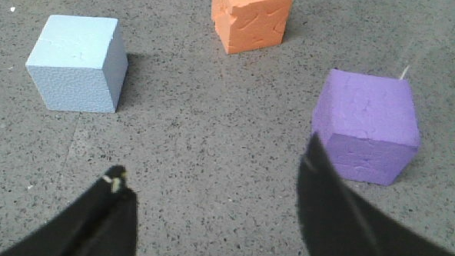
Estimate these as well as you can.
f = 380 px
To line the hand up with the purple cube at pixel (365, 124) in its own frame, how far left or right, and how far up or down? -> Move 10.4 cm to the right and 4.4 cm down.
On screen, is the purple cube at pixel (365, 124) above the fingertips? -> Yes.
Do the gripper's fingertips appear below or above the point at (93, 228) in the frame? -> The gripper's fingertips appear above the point at (93, 228) in the frame.
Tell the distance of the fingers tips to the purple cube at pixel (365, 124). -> About 17.7 cm straight-line.
